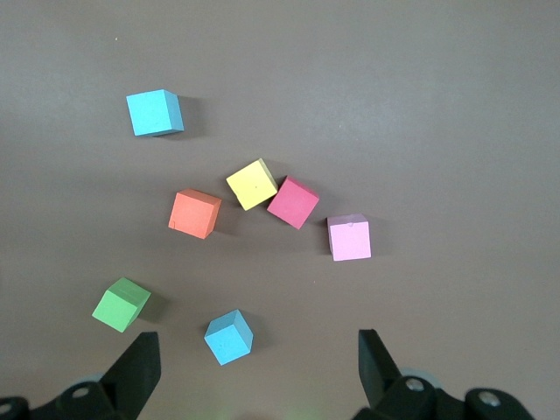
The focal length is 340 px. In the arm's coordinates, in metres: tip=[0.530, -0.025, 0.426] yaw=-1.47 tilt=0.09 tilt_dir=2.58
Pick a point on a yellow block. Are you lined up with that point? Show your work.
Yellow block: pixel (254, 185)
Where the gripper would land: (286, 204)
Error right in the image ≈ -0.049 m
Error up in the image ≈ 0.031 m
Image right, in the arm's axes = (cos(yaw), sin(yaw)) = (cos(-1.47), sin(-1.47)) = (0.101, -0.995)
Image up, in the arm's axes = (-sin(yaw), cos(yaw)) = (0.995, 0.101)
Move = error right × image right + error up × image up = -0.049 × (0.101, -0.995) + 0.031 × (0.995, 0.101) = (0.026, 0.052) m
Goal = tip + move = (0.530, -0.025) + (0.026, 0.052) = (0.556, 0.027) m
Distance to move = √(0.026² + 0.052²) = 0.058 m
Lined up (within 0.02 m)? 0.058 ≥ 0.02, so no
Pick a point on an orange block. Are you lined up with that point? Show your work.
Orange block: pixel (195, 207)
Where the gripper would land: (286, 204)
Error right in the image ≈ -0.143 m
Error up in the image ≈ -0.004 m
Image right, in the arm's axes = (cos(yaw), sin(yaw)) = (cos(-1.47), sin(-1.47)) = (0.101, -0.995)
Image up, in the arm's axes = (-sin(yaw), cos(yaw)) = (0.995, 0.101)
Move = error right × image right + error up × image up = -0.143 × (0.101, -0.995) + (-0.004) × (0.995, 0.101) = (-0.018, 0.142) m
Goal = tip + move = (0.530, -0.025) + (-0.018, 0.142) = (0.512, 0.117) m
Distance to move = √((-0.018)² + 0.142²) = 0.143 m
Lined up (within 0.02 m)? 0.143 ≥ 0.02, so no
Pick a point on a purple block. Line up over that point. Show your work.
Purple block: pixel (348, 231)
Where the gripper would land: (286, 204)
Error right in the image ≈ 0.096 m
Error up in the image ≈ -0.042 m
Image right, in the arm's axes = (cos(yaw), sin(yaw)) = (cos(-1.47), sin(-1.47)) = (0.101, -0.995)
Image up, in the arm's axes = (-sin(yaw), cos(yaw)) = (0.995, 0.101)
Move = error right × image right + error up × image up = 0.096 × (0.101, -0.995) + (-0.042) × (0.995, 0.101) = (-0.032, -0.100) m
Goal = tip + move = (0.530, -0.025) + (-0.032, -0.100) = (0.498, -0.125) m
Distance to move = √((-0.032)² + (-0.100)²) = 0.105 m
Lined up already (within 0.02 m)? 0.105 ≥ 0.02, so no
